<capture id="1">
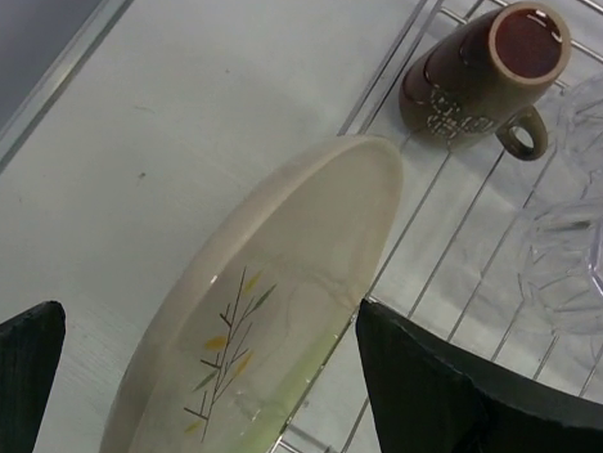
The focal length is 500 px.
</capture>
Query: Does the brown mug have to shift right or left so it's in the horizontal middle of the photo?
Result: left
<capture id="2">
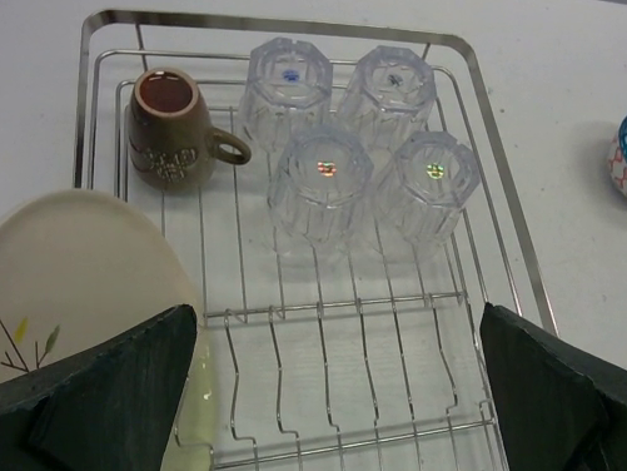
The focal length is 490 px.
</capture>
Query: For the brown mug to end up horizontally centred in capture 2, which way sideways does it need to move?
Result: right
